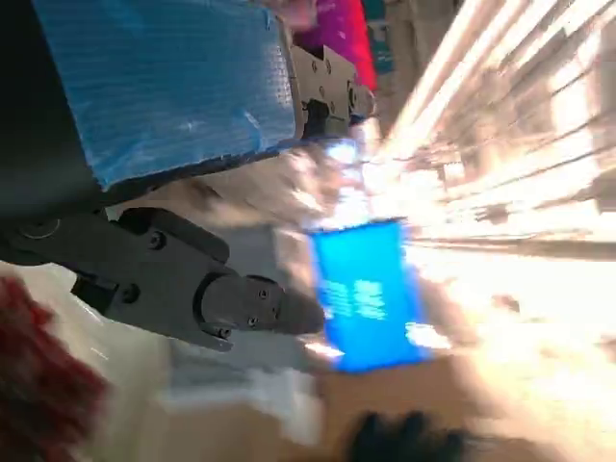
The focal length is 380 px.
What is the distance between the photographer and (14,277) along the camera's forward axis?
26.2cm

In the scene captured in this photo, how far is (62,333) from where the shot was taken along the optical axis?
1.001 ft

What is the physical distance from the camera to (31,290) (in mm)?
281

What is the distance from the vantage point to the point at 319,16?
179.0cm

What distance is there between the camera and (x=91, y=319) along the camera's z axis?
0.343 m

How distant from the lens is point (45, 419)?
234 millimetres

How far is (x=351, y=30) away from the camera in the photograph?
1897mm
